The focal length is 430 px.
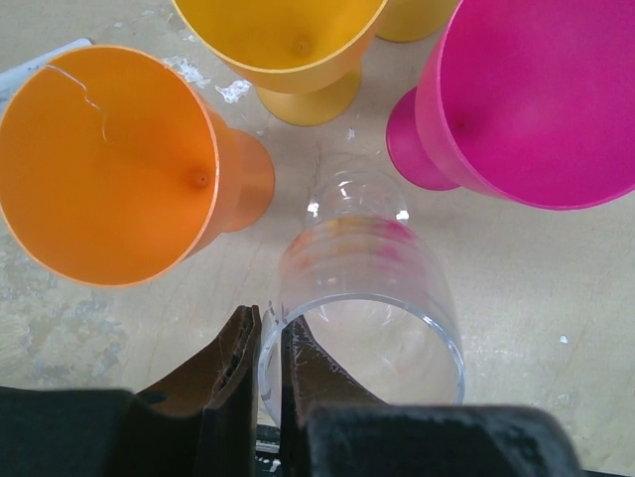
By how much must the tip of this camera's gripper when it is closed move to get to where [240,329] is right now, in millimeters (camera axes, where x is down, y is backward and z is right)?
(-2, 34, -5)

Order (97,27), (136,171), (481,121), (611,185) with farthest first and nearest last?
1. (97,27)
2. (481,121)
3. (136,171)
4. (611,185)

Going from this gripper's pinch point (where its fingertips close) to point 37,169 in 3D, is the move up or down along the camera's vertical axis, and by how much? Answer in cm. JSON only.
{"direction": "up", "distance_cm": 5.3}

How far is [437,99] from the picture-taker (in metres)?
0.14

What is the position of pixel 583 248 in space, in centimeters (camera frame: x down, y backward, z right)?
(0.7, -30.4, 18.5)

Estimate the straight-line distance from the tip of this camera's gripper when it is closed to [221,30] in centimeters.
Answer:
11.4

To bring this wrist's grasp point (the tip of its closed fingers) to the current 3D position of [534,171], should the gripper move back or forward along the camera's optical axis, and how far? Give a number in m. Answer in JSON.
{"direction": "forward", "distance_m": 0.042}

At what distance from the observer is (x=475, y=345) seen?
31.5 cm

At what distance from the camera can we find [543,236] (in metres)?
0.30

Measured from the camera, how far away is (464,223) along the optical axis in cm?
30.5

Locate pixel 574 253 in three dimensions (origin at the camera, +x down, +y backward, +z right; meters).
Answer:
(0.011, -0.305, 0.179)

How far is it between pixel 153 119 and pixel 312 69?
9.8 centimetres

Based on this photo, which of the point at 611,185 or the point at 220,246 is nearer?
the point at 611,185

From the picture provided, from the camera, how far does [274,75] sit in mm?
142

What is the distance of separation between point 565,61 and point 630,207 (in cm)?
16.6

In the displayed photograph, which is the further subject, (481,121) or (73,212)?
(481,121)

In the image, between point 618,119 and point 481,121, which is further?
point 481,121

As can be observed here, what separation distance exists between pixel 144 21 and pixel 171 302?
0.20 meters

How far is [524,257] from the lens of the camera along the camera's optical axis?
0.31 m

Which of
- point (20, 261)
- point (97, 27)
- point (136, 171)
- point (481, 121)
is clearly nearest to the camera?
point (136, 171)

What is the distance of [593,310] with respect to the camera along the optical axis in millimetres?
309

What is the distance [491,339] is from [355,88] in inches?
7.98

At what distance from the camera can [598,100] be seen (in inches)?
7.04

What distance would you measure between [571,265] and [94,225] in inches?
11.95

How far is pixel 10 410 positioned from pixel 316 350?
75 millimetres

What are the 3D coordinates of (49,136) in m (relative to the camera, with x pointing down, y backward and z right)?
(-0.040, -0.160, -0.105)

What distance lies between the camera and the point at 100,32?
0.30m
